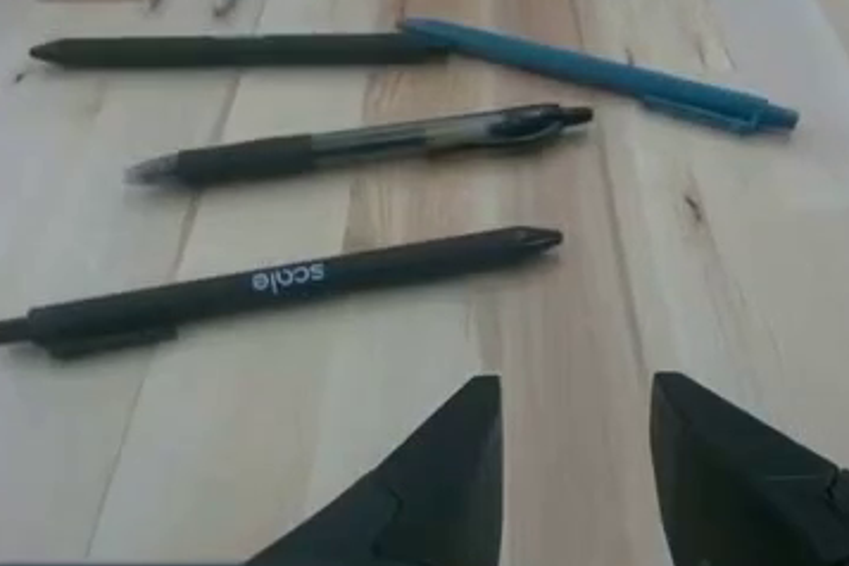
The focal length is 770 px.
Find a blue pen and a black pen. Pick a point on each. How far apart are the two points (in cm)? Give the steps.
Blue pen: pixel (721, 108), depth: about 25.3 cm
Black pen: pixel (112, 322), depth: about 19.0 cm
Difference in the image plane: about 18.1 cm
Depth difference = 25.3 - 19.0 = 6.3 cm
Straight-line distance = sqrt(difference in the image plane^2 + depth difference^2) = sqrt(18.1^2 + 6.3^2) = 19.2 cm
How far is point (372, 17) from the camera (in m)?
0.294
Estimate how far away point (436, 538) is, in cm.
6.1
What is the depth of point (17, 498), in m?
0.166
